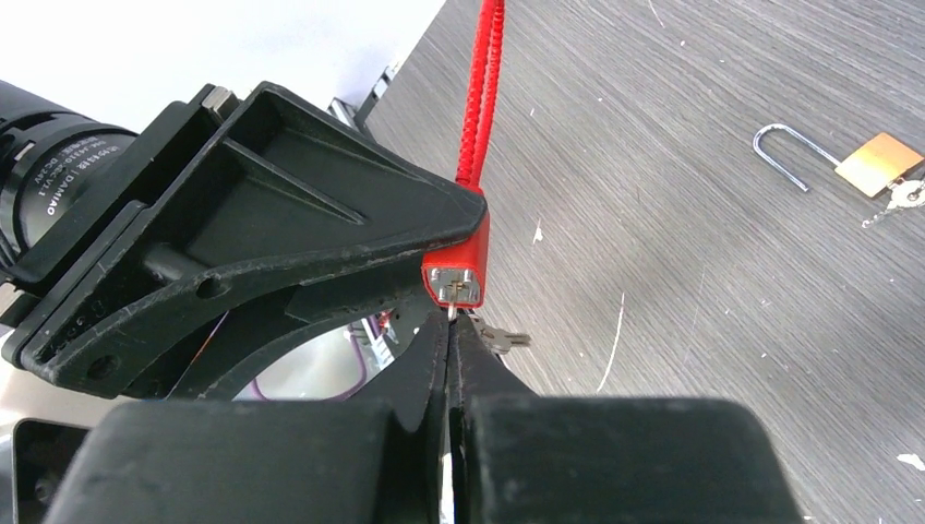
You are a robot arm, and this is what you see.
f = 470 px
What's the approach distance from the fingertips to the silver key at (907, 197)?
A. 8 cm
B. 11 cm
B
I need to center on the silver key at (907, 197). Shift left or right?
A. left
B. right
B
